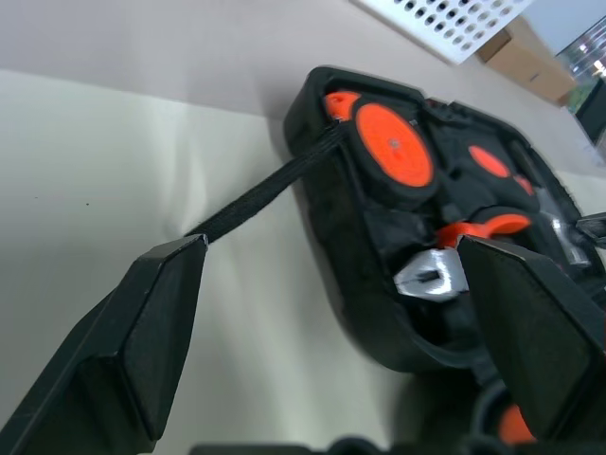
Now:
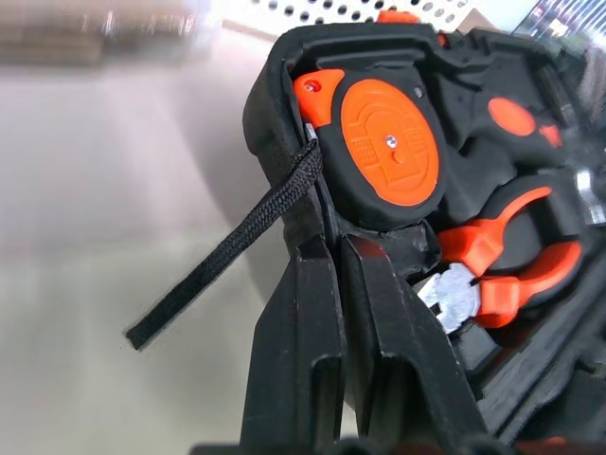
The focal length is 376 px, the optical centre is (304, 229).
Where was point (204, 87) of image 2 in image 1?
[291, 20]
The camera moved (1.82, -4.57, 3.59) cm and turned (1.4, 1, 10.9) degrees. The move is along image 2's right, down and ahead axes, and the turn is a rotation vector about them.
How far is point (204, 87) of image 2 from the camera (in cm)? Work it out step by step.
Same point in image 1: (291, 20)
Lens distortion: small
Without the rotation = (291, 20) rotated by (-1.4, -1, -10.9) degrees = (247, 38)
Disparity in y = 38 - 87 = -49 px
Pixels from centre = 38 - 229 = -191 px
Depth = (focal length · move down - pixels from centre · move ahead) / disparity = (376 · (-4.57) - (-191) · 3.59) / (-49) = (-1718.32 - (-685.69)) / (-49) = -1032.63 / (-49) = 21.1 cm
